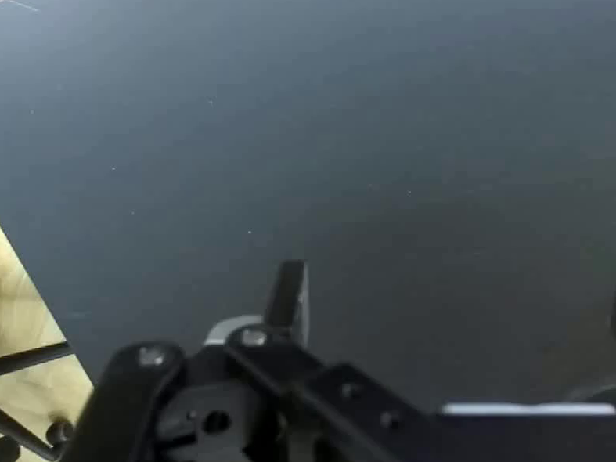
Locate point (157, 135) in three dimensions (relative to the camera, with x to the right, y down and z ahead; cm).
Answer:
(-11.9, -7.6, 46.9)

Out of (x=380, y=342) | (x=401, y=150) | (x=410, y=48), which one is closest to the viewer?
(x=410, y=48)

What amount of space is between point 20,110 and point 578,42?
0.433 m

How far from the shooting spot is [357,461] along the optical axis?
83 millimetres

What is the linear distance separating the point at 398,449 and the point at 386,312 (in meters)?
0.448

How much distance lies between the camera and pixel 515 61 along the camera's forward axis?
0.425 m

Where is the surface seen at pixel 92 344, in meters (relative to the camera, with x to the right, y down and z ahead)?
(-0.198, 0.105, 0.554)

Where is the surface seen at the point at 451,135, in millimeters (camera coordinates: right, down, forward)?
(115, -76, 451)

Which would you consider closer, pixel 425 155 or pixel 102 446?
pixel 102 446

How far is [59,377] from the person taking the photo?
5.536 ft

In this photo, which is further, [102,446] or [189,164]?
[189,164]

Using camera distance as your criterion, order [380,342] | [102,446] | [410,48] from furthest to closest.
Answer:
1. [380,342]
2. [410,48]
3. [102,446]

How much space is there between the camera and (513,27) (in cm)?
41.5

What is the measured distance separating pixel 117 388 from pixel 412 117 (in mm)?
382

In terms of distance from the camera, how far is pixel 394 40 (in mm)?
425

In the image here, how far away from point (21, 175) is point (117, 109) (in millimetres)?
101

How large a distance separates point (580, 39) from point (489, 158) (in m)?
0.111

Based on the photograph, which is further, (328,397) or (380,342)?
(380,342)

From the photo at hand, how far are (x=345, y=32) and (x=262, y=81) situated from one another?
0.074 meters

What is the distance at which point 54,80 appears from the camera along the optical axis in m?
0.457

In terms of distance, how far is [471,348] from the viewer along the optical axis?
531 mm

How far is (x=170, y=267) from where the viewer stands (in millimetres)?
516

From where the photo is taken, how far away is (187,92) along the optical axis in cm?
45.3
